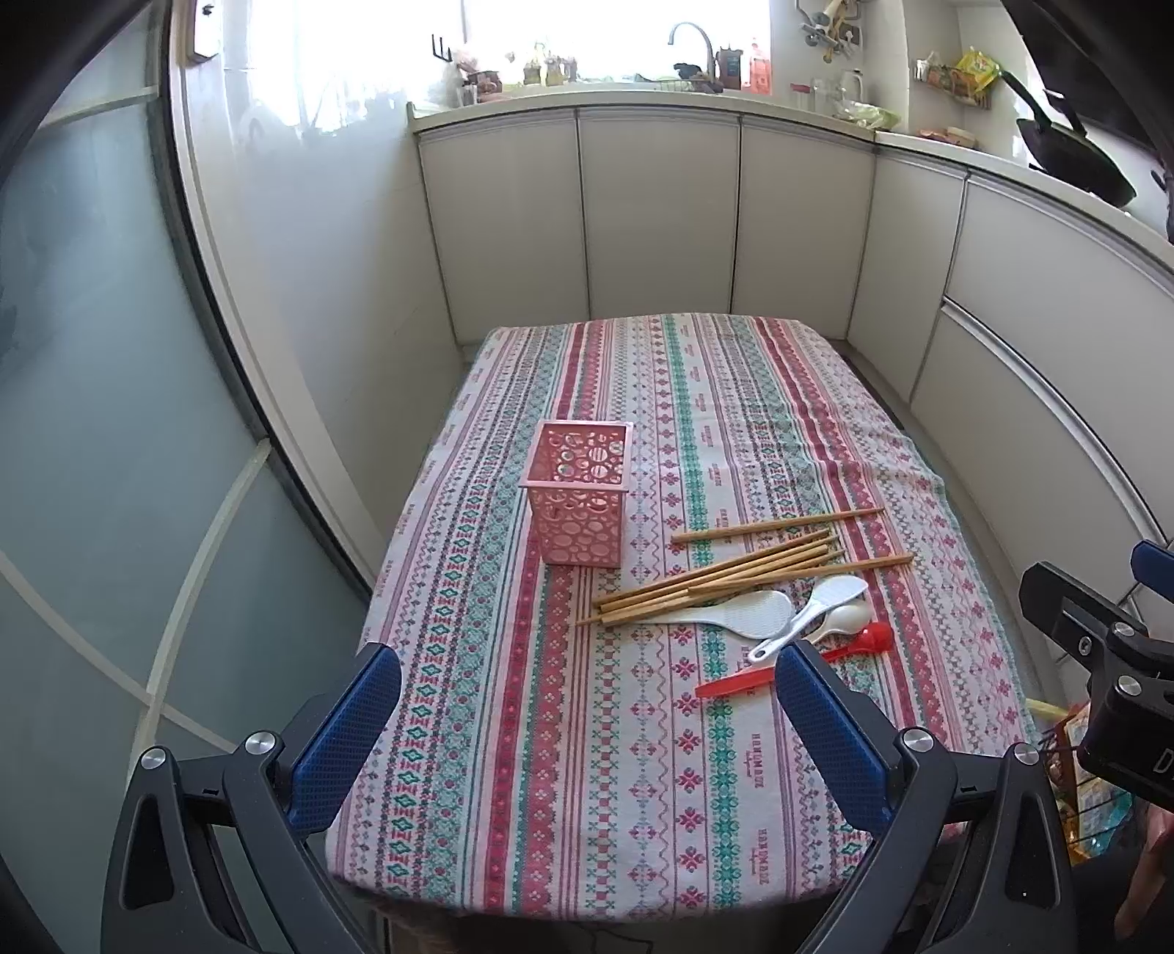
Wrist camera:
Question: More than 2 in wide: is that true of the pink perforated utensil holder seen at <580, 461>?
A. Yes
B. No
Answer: A

